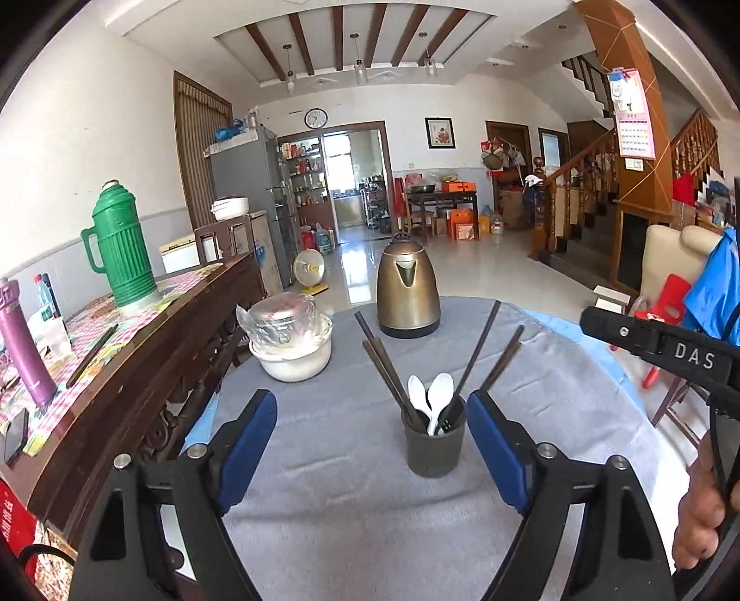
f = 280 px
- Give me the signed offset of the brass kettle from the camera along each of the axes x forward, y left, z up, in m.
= (0.607, -0.080, 0.062)
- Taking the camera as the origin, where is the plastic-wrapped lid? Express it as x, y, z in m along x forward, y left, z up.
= (0.508, 0.141, -0.049)
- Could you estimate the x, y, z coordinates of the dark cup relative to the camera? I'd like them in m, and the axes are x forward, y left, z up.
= (0.295, -0.074, -0.150)
